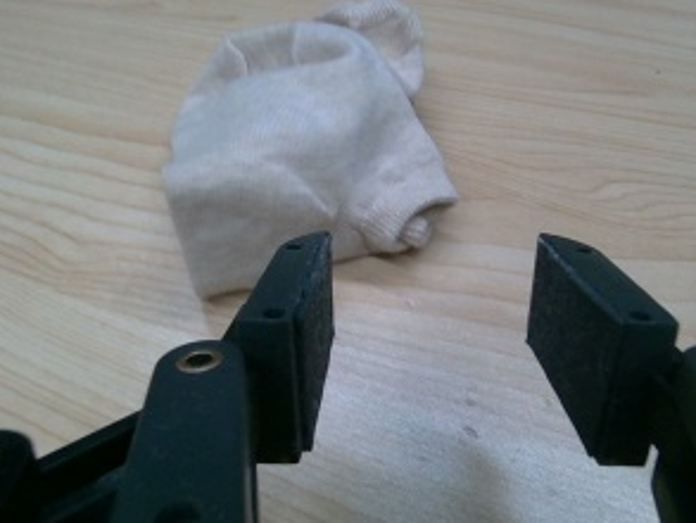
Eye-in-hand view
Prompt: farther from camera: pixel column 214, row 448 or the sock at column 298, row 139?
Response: sock at column 298, row 139

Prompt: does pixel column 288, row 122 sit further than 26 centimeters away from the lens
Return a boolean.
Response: false

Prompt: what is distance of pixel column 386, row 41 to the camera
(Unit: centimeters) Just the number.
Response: 19.8

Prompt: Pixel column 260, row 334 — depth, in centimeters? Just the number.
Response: 7.3

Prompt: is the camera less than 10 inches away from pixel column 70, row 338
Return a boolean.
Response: true

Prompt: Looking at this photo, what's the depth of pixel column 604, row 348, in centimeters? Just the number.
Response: 7.2

